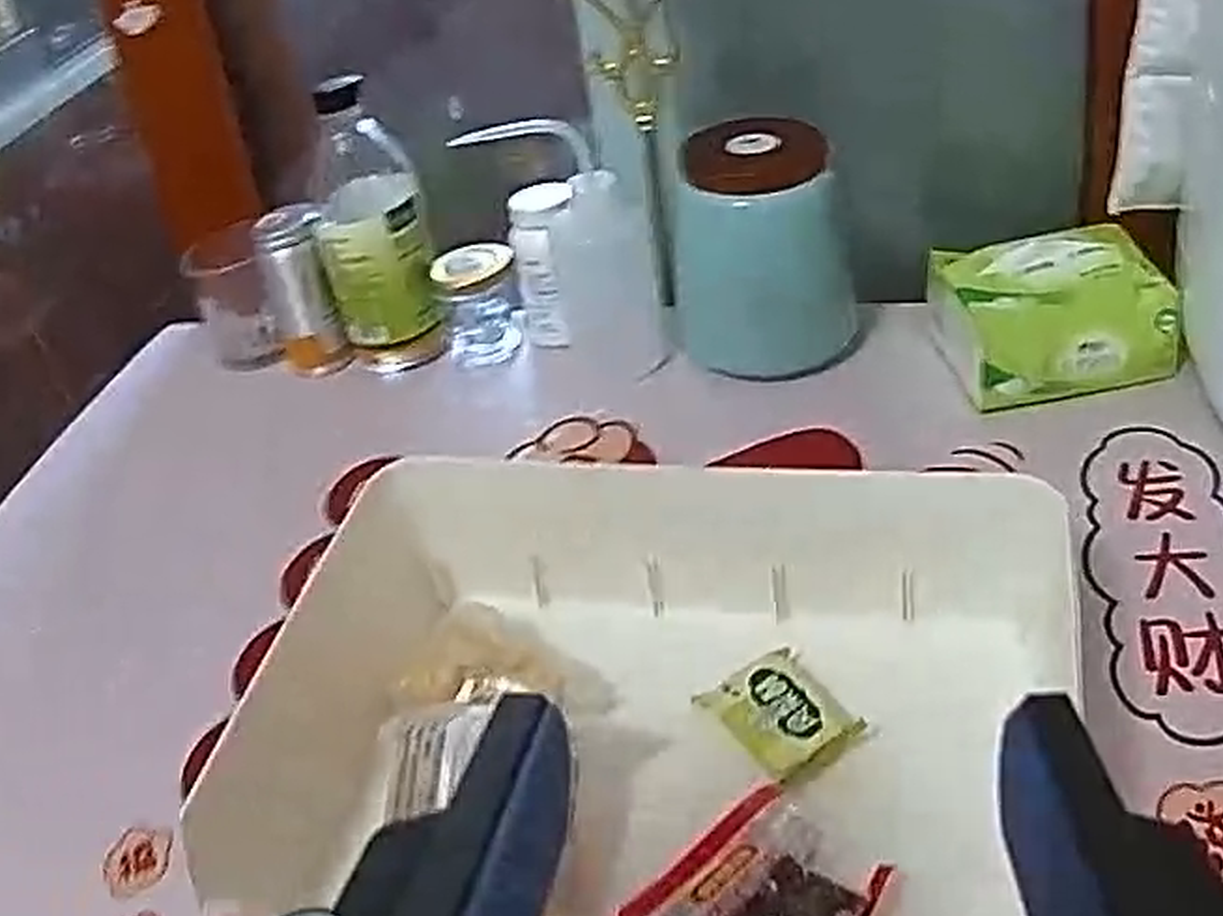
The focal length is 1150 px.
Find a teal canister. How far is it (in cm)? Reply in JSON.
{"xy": [762, 262], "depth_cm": 65.3}
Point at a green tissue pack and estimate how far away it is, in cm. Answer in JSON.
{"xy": [1053, 313], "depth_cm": 63.1}
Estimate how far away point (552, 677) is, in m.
0.496
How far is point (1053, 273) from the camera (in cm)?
64.2
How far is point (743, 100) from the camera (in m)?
0.730
